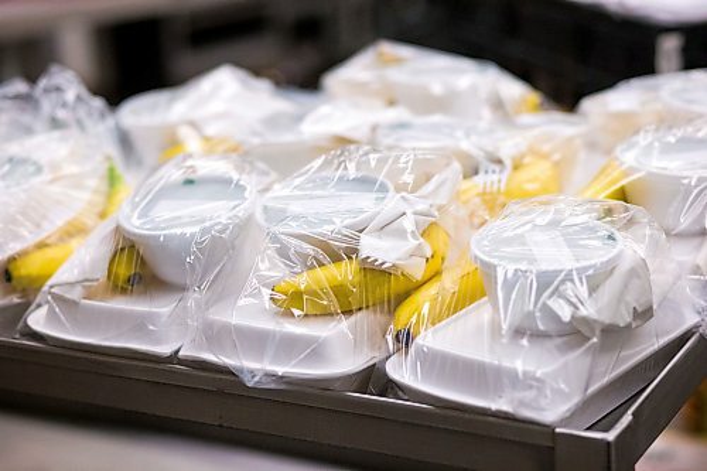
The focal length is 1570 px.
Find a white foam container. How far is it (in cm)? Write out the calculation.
Pixel: (533, 367)
Endpoints: (389, 375), (669, 358)
Apparent span = sqrt((669 - 389)**2 + (375 - 358)**2) = 281 px
True span ~ 20.7 cm
Depth = focal length * true span / apparent span = 1570 * 20.7 / 281 = 115.7 cm
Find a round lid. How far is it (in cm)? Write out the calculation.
Pixel: (546, 245)
Endpoints: (472, 245), (621, 245)
Apparent span = 621 - 472 = 149 px
True span ~ 11.3 cm
Depth = focal length * true span / apparent span = 1570 * 11.3 / 149 = 119.1 cm
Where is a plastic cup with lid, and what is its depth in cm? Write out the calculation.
Pixel: (543, 269)
Endpoints: (485, 287), (622, 245)
Apparent span = sqrt((622 - 485)**2 + (287 - 245)**2) = 143 px
True span ~ 10.7 cm
Depth = focal length * true span / apparent span = 1570 * 10.7 / 143 = 117.5 cm
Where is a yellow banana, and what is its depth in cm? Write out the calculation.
Pixel: (355, 283)
Endpoints: (273, 303), (446, 255)
Apparent span = sqrt((446 - 273)**2 + (303 - 255)**2) = 180 px
True span ~ 14.1 cm
Depth = focal length * true span / apparent span = 1570 * 14.1 / 180 = 123.0 cm
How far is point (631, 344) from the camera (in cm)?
119.9
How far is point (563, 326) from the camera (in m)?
1.16
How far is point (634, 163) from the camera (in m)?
1.36
